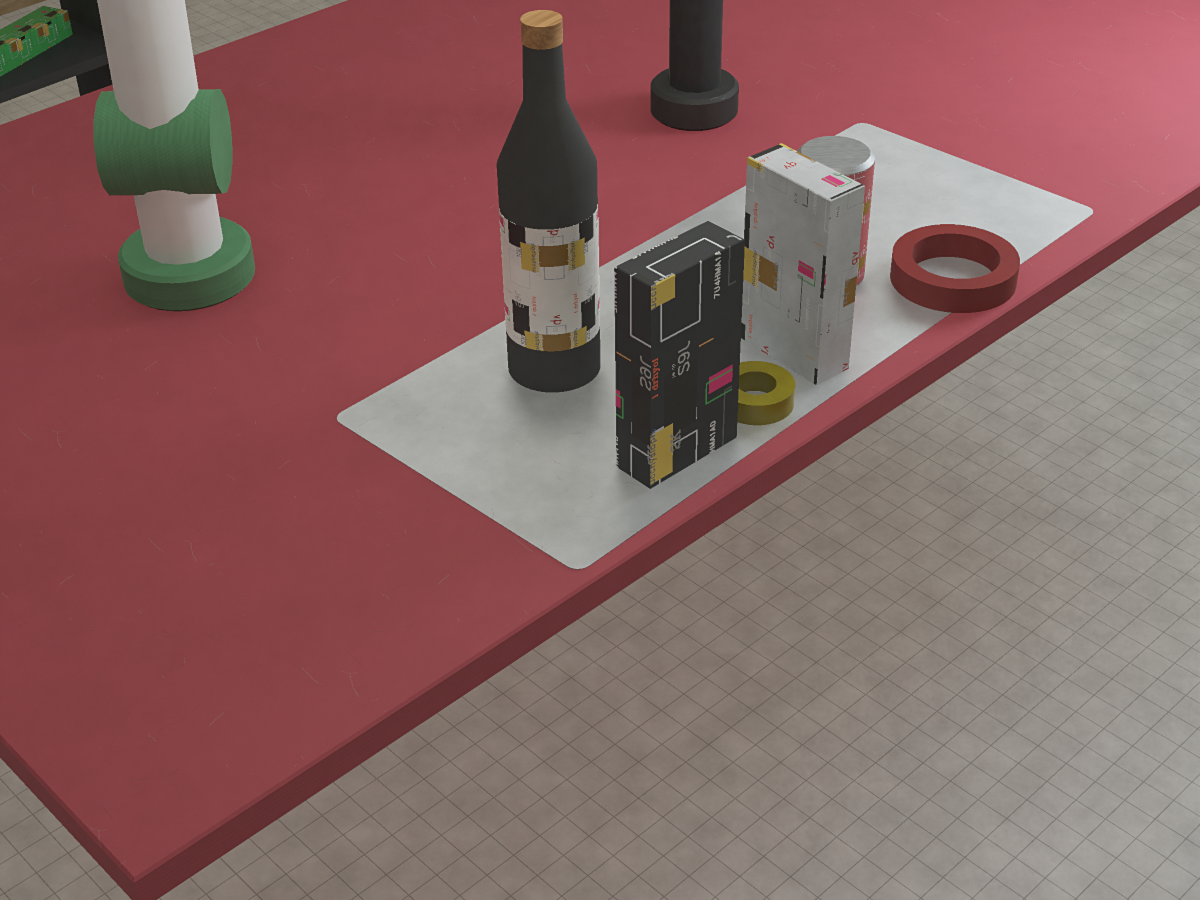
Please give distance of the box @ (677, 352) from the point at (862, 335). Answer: 0.27 m
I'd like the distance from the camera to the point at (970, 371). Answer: 2.97 m
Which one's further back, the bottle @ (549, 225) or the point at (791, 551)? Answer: the point at (791, 551)
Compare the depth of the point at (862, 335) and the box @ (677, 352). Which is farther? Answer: the point at (862, 335)
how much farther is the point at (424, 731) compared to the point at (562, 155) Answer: 1.05 m
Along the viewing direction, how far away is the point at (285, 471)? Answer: 1.30 m
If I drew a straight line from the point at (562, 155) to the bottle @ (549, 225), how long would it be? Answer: 0.05 m
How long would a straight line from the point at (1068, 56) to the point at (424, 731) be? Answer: 1.19 m
